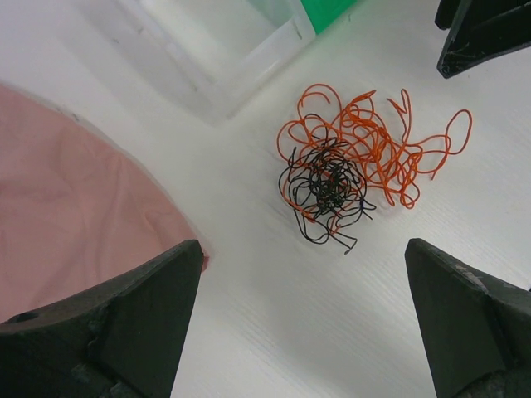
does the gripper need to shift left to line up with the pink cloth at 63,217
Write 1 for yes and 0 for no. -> 1
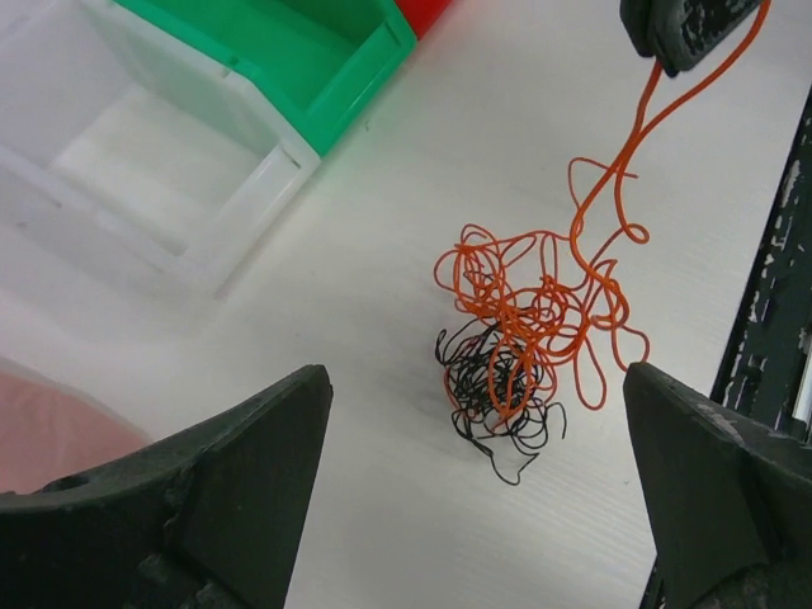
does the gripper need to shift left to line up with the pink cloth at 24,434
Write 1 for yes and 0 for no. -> 1
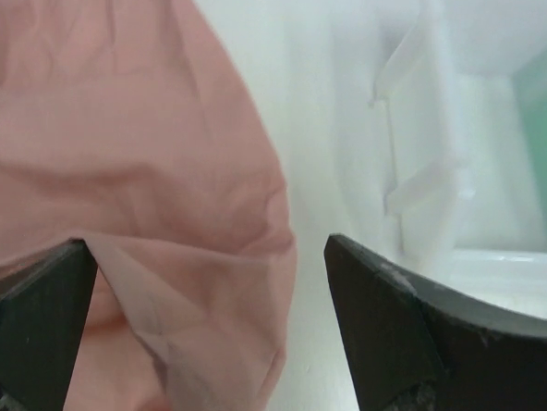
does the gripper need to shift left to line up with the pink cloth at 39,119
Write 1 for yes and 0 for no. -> 1
